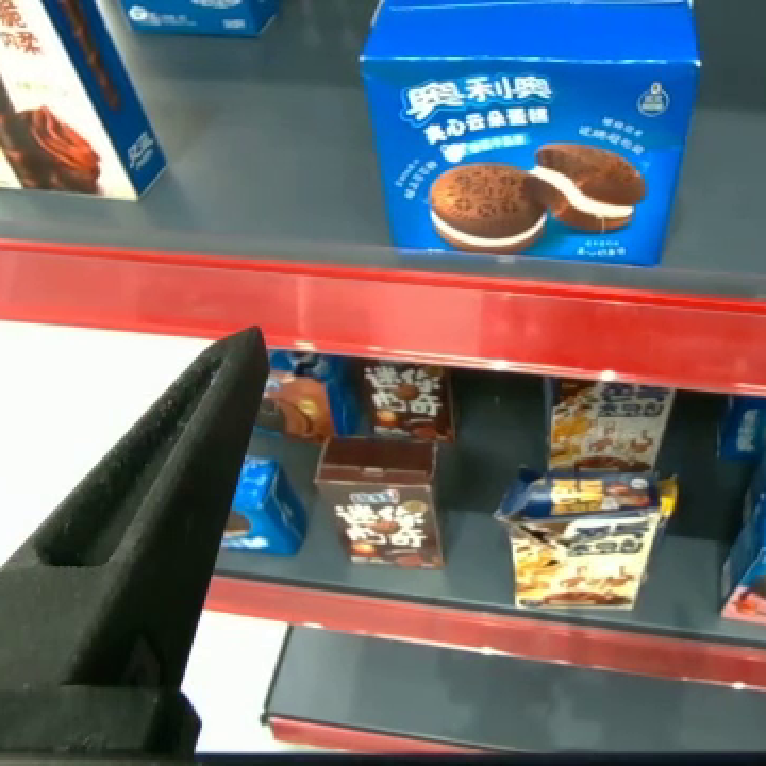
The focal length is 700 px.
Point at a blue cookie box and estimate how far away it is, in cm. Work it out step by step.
Position in the image: (530, 128)
Opposite edges: (373, 132), (688, 132)
Size in pixels = 688 − 373 = 315 px
Physical size ≈ 10.4 cm
Distance from the camera = focal length × physical size / size in pixels = 700 × 10.4 / 315 = 23.1 cm
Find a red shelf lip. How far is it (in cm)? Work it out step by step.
Position in the image: (15, 277)
Opposite edges: (486, 365), (493, 278)
Size in pixels = √((493 − 486)² + (365 − 278)²) = 87 px
Physical size ≈ 3.5 cm
Distance from the camera = focal length × physical size / size in pixels = 700 × 3.5 / 87 = 28.2 cm
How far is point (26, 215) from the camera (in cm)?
31.3
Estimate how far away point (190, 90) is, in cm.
37.8
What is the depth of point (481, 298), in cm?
26.4
